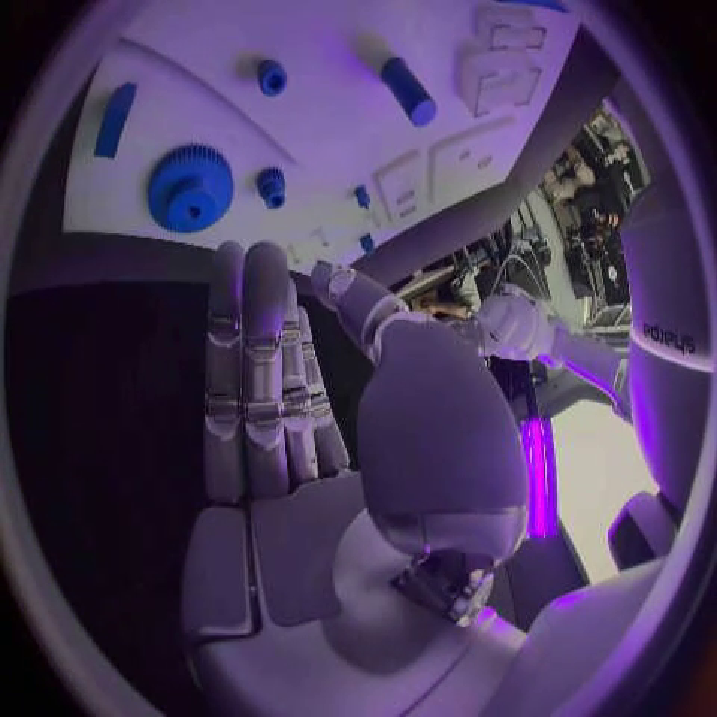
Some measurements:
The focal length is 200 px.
<question>Depth to the surface at (357, 154), please. Round it.</question>
<answer>approx. 6 inches</answer>
<question>Which is at less depth: the surface at (408, 177) or the surface at (469, 290)?</question>
<answer>the surface at (408, 177)</answer>
<question>From the camera's point of view, is the surface at (278, 154) more than 10 inches away?</question>
<answer>no</answer>
<question>What is the direct line distance between the surface at (408, 177) and the surface at (484, 162)? Round it.</question>
<answer>approx. 5 inches</answer>
<question>Quick one: depth of the surface at (474, 302)? Round it.</question>
<answer>approx. 57 inches</answer>
